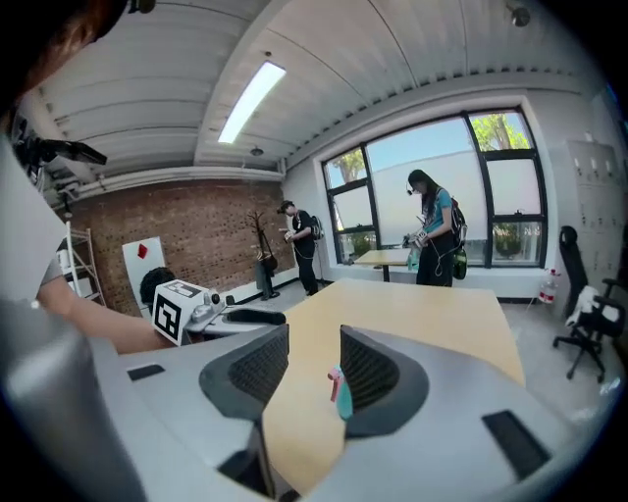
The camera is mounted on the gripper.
the surface at column 316, row 132 to the surface at column 282, row 236 straight line	2.25m
depth to the surface at column 200, row 140	1.39m
true distance the surface at column 325, row 130 to the surface at column 322, row 170	0.77m
camera-nearest of the surface at column 322, row 170 and the surface at column 203, row 194	The surface at column 203, row 194
straight-line distance the surface at column 203, row 194 to the surface at column 200, row 140	1.05m
the surface at column 309, row 139 depth	2.34m
the surface at column 316, row 132 distance from lens	2.14m
viewer distance to the surface at column 282, row 236	3.40m
